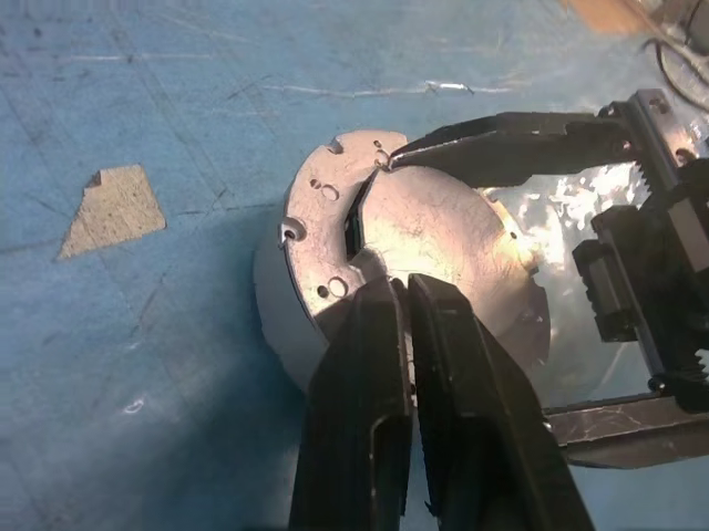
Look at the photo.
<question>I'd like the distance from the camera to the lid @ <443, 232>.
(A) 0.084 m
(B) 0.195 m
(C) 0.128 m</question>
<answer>C</answer>
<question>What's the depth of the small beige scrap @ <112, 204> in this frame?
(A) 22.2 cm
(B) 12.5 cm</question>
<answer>B</answer>
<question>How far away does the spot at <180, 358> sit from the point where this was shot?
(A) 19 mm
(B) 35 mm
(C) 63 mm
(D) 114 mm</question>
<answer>D</answer>
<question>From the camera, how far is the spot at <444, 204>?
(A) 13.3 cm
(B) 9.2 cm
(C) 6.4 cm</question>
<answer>A</answer>
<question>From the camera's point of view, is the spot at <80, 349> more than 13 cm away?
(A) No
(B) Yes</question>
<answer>A</answer>
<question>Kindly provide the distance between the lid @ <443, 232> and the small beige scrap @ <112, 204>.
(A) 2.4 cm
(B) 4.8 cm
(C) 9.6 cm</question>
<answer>C</answer>
